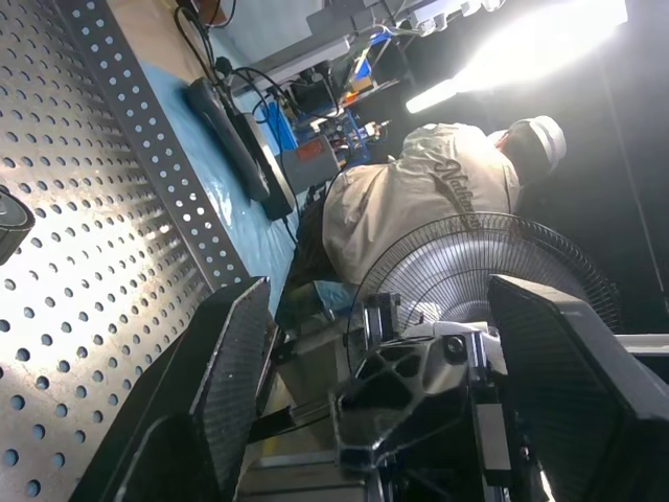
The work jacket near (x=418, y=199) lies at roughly 102.6 cm from the camera.
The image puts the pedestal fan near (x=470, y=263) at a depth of 81.2 cm.
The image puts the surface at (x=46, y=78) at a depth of 26.5 cm.
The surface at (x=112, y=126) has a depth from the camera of 32.5 cm.
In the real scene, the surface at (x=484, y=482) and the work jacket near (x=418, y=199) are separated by 96.0 cm, point to point.
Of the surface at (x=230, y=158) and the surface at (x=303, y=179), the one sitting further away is the surface at (x=303, y=179).
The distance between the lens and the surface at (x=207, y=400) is 6.5 cm.
